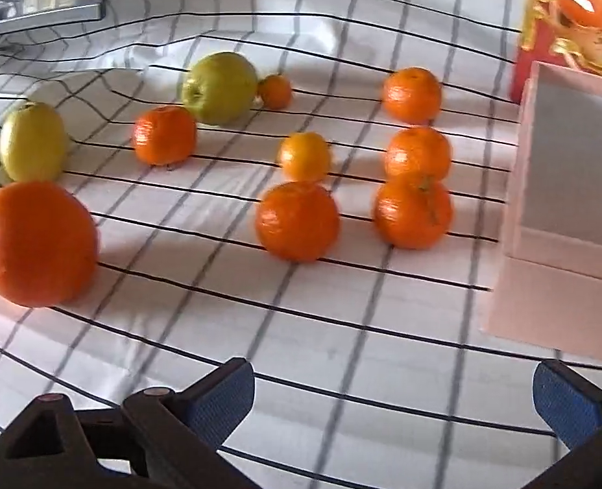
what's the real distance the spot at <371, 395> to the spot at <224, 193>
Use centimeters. 17.1 cm
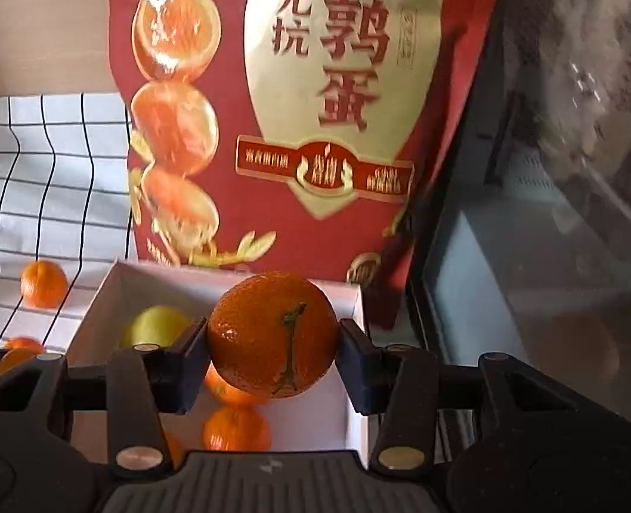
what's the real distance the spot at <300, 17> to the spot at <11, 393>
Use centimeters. 24.0 cm
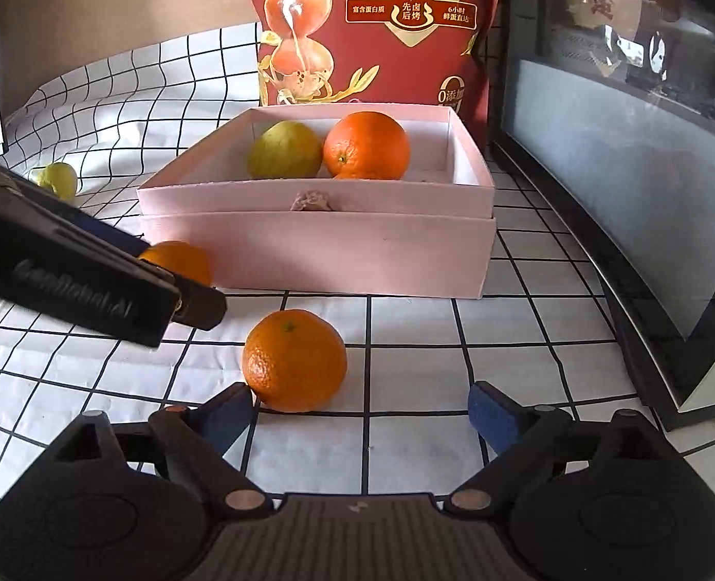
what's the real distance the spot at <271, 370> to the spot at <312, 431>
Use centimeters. 3.6 cm
